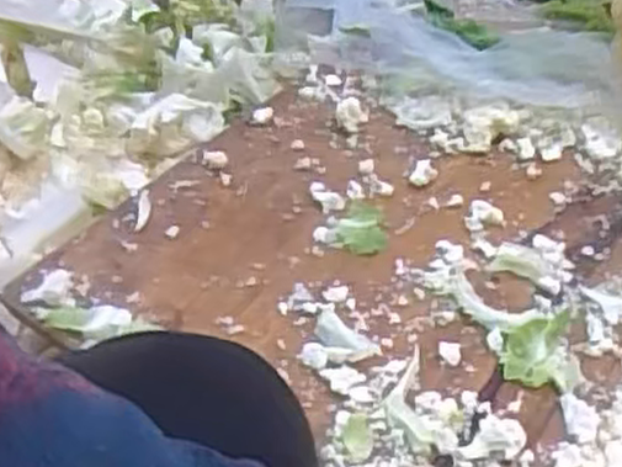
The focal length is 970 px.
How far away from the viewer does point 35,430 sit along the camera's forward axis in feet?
0.890

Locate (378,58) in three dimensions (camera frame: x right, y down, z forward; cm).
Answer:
(5.1, -13.1, 71.2)

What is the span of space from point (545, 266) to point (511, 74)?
16.3 centimetres

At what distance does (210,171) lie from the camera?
2.082 ft

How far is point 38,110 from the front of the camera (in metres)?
0.774

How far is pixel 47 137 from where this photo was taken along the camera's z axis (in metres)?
0.767

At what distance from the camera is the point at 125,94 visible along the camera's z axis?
2.717 feet

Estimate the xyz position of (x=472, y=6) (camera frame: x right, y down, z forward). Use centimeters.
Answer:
(13.6, -19.0, 79.5)

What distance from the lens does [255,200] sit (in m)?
0.617

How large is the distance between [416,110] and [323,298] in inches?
7.65

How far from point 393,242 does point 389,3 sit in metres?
0.276

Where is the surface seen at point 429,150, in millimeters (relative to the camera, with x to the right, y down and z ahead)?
(82, -58, 665)

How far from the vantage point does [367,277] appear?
1.862 feet

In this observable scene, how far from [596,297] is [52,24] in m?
0.504

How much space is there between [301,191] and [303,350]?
0.432 ft

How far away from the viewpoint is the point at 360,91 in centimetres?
71.2

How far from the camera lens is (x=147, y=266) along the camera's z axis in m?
0.570
